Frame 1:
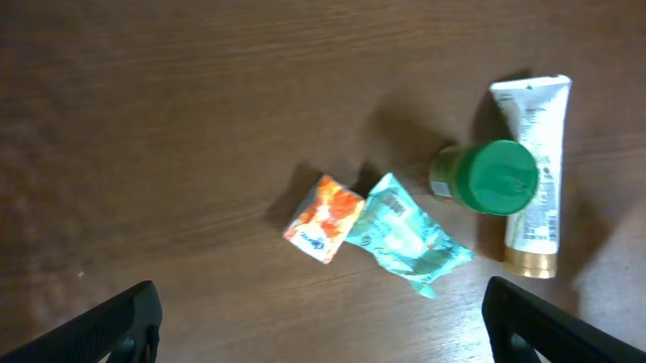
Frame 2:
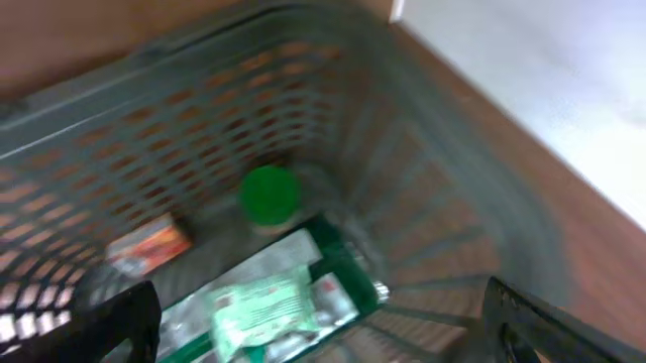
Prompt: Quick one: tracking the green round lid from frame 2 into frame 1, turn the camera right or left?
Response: right

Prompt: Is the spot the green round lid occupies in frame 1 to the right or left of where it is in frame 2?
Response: right

